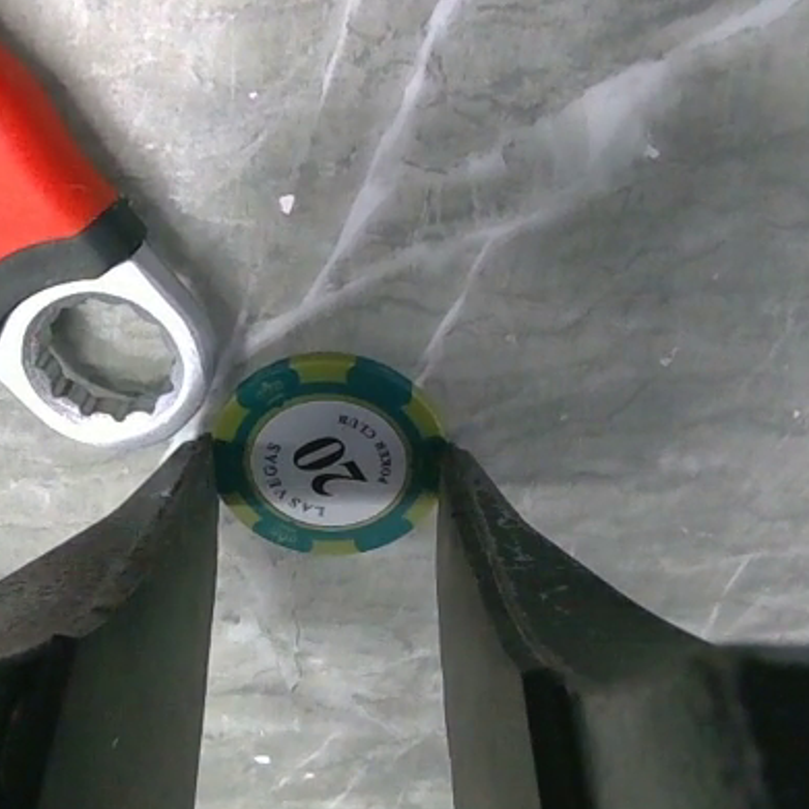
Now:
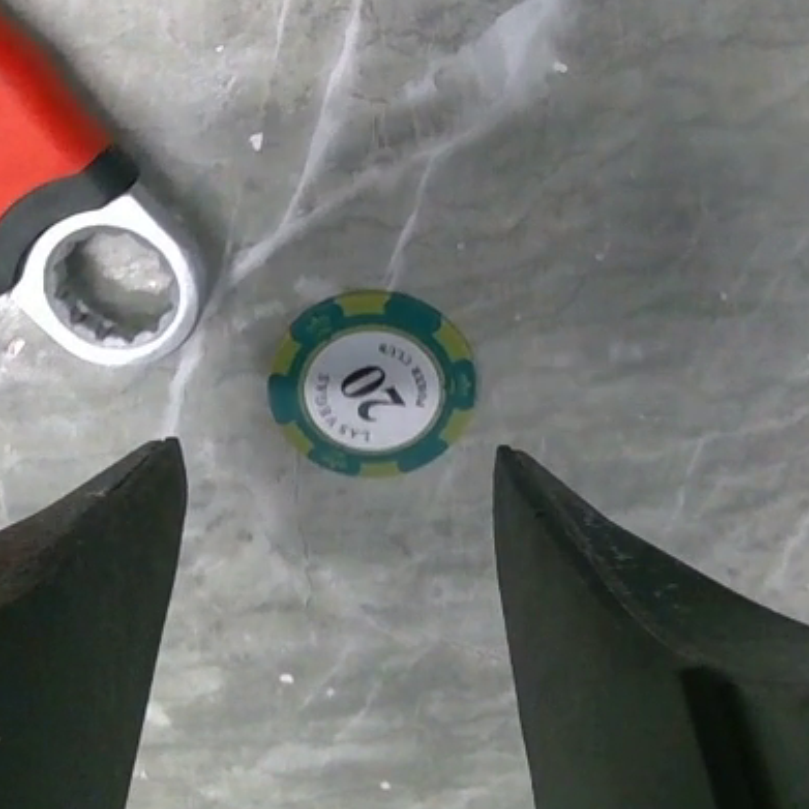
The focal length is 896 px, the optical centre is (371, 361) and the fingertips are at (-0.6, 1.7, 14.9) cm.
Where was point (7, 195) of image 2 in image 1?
out of view
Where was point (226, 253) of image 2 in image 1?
[239, 324]
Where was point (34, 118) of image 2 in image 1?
[24, 169]
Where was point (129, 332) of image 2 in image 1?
[119, 406]
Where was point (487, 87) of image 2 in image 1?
[563, 167]
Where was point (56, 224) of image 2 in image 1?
[43, 291]
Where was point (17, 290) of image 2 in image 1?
out of view
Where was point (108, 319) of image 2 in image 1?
[96, 385]
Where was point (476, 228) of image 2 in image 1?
[530, 320]
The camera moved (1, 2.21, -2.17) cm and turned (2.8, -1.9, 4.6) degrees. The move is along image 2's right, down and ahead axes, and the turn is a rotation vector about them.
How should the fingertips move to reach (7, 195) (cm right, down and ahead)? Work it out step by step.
Same point in image 1: out of view, so can't triangulate
Depth: about 14.2 cm
Right of the camera = (x - centre x) * depth / focal length = (7 - 371) * 14.2 / 896 = -5.8 cm
Down from the camera = (y - centre y) * depth / focal length = (195 - 361) * 14.2 / 896 = -2.6 cm
Offset = (right, down, depth) - fingertips = (-5.8, -2.6, 14.2) - (-0.6, 1.7, 14.9) = (-5.2, -4.3, -0.7) cm
Between the fingers? no
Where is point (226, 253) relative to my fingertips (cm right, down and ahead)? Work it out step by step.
Same point in image 1: (239, 324)
Lens distortion: small
With the camera's turn undone = (239, 324) rotated by (-2.8, 1.9, -4.6) degrees = (268, 377)
Disparity in y = 377 - 253 = 124 px
Pixels from centre = 377 - 361 = 16 px
Depth = (focal length * move down - pixels from centre * move ahead) / disparity = (896 * 2.21 - 16 * (-2.17)) / 124 = (1980.16 - (-34.72)) / 124 = 2014.88 / 124 = 16.2 cm
Right of the camera = (x - centre x) * depth / focal length = (226 - 371) * 16.2 / 896 = -2.6 cm
Down from the camera = (y - centre y) * depth / focal length = (253 - 361) * 16.2 / 896 = -2.0 cm
Offset = (right, down, depth) - fingertips = (-2.6, -2.0, 16.2) - (-0.6, 1.7, 14.9) = (-2.0, -3.7, 1.3) cm
Between the fingers? no
